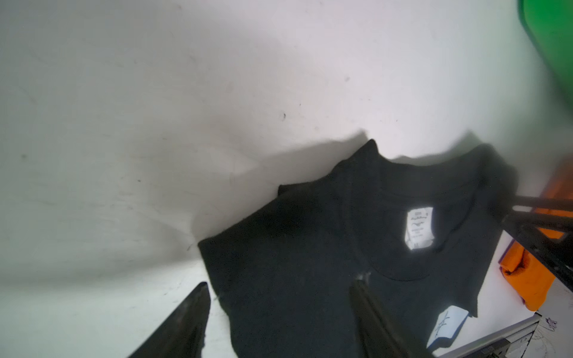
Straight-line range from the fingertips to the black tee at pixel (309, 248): 3.6 cm.
